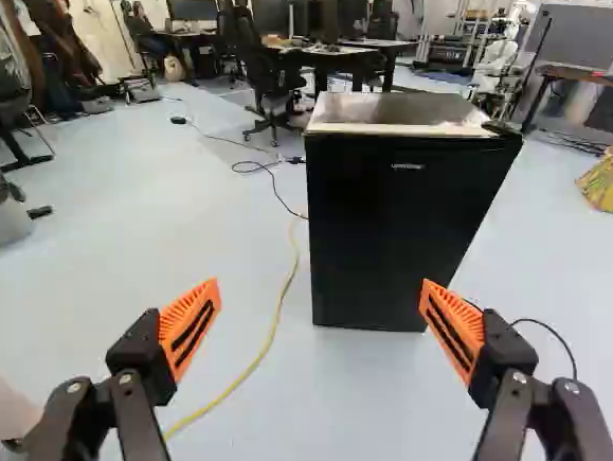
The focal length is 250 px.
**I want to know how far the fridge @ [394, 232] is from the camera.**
0.68 m

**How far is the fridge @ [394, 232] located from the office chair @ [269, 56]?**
1.98 m

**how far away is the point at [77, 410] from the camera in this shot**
0.10 m

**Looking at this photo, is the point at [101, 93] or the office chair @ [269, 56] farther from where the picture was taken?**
the point at [101, 93]

